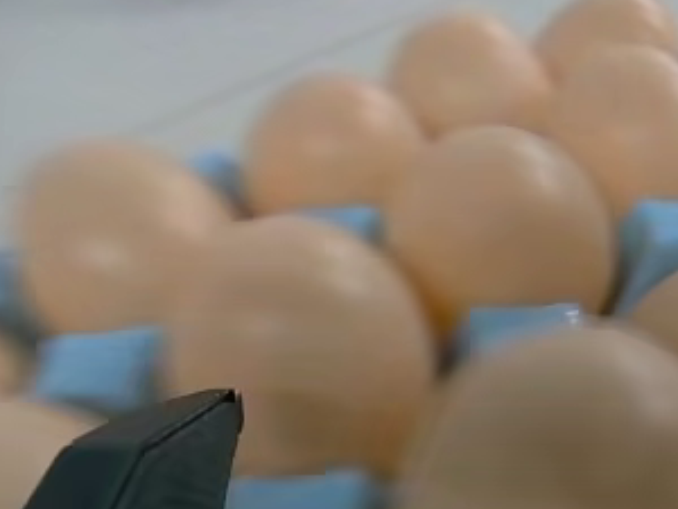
| the egg at <559, 503> depth estimate (centimeters) | 9.6 |
| the surface at <602, 487> depth estimate (centimeters) | 9.5 |
| the surface at <595, 80> depth estimate (centimeters) | 18.8 |
| the surface at <358, 365> depth estimate (centimeters) | 12.6 |
| the surface at <107, 302> depth estimate (centimeters) | 16.1 |
| the surface at <87, 202> depth estimate (centimeters) | 16.8 |
| true distance the egg at <559, 503> to the surface at <297, 118> (centimeters) | 11.2 |
| depth of the surface at <568, 467> (centimeters) | 9.7 |
